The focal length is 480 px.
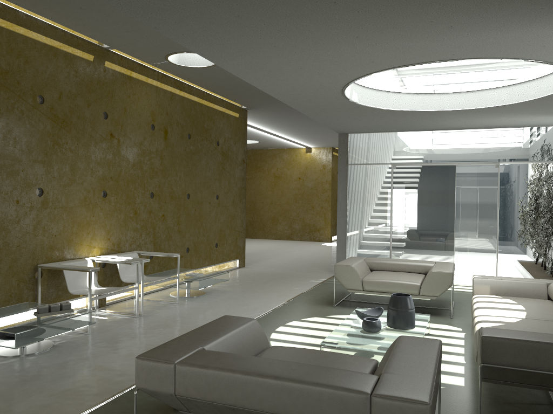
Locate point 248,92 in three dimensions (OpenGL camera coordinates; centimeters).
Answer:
(-49, 202, -841)

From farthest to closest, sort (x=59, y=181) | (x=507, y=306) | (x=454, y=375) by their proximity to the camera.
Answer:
(x=59, y=181)
(x=507, y=306)
(x=454, y=375)

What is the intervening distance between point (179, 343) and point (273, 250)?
35.7 ft

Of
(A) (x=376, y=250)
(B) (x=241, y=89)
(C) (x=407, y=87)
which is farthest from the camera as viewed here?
(A) (x=376, y=250)

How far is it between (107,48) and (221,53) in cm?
254

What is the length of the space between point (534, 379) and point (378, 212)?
5.96m

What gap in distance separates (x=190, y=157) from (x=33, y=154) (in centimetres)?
314

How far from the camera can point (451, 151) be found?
8.37 m

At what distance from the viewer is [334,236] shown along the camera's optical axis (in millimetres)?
17139

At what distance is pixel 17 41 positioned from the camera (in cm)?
488

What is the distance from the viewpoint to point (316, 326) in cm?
534

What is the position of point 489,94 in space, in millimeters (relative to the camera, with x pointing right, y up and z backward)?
(2828, 1502, -6356)

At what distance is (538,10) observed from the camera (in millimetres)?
3211

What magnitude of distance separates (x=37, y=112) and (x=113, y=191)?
1.46 m

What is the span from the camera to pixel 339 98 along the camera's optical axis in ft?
19.9

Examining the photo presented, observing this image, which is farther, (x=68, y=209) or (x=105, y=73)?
(x=105, y=73)

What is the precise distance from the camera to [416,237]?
28.1 feet

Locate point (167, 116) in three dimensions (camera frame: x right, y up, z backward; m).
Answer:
(-1.68, 1.40, -7.37)

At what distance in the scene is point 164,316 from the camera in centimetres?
568

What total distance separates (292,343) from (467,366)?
1.59 meters

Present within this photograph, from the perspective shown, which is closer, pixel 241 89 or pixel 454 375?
pixel 454 375

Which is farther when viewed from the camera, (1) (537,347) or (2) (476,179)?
(2) (476,179)

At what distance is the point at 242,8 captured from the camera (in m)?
3.26
